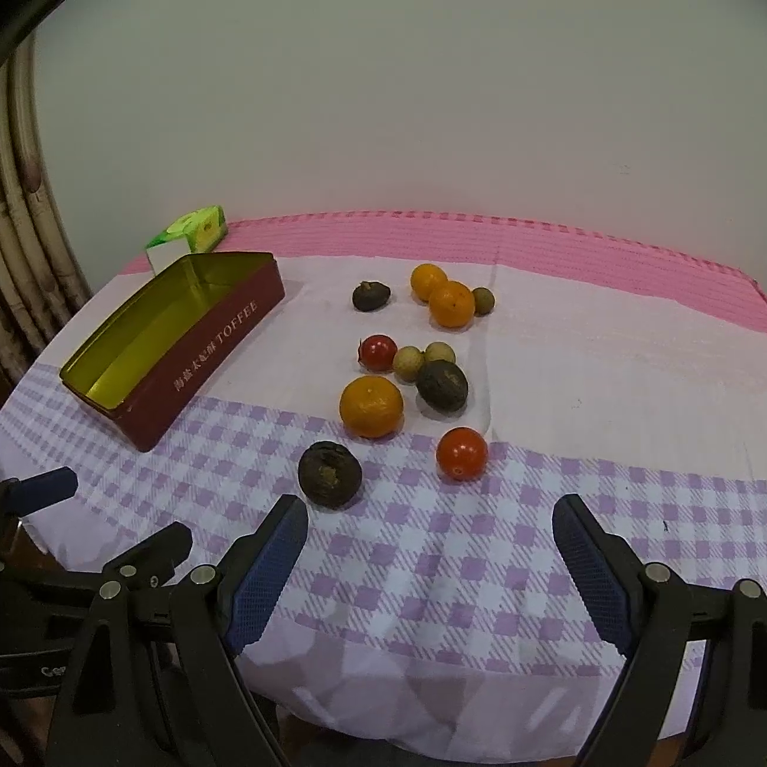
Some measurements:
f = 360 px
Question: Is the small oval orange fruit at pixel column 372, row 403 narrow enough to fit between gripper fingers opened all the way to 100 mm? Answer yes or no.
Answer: yes

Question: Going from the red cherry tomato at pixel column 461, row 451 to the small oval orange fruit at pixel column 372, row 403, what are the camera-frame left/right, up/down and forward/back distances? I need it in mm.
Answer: left by 53 mm / up by 28 mm / forward by 17 mm

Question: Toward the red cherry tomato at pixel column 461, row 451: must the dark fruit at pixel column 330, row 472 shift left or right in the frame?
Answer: right

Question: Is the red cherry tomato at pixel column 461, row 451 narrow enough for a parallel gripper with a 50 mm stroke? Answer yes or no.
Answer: yes

